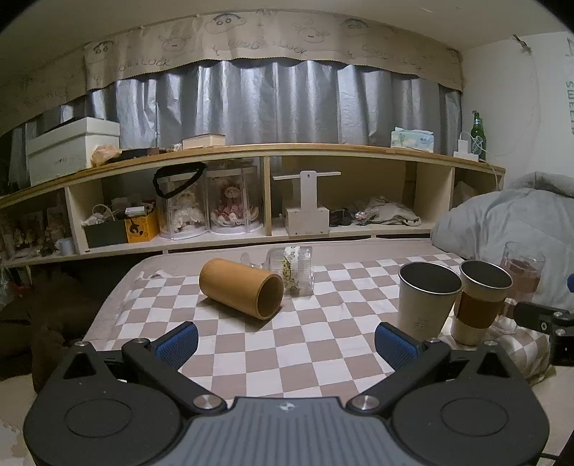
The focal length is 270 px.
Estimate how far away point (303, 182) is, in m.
0.769
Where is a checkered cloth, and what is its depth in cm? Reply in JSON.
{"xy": [315, 348], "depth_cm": 33.0}
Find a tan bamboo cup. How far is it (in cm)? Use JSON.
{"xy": [254, 291], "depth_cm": 35.8}
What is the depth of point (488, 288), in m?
0.253
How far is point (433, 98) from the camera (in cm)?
97.1
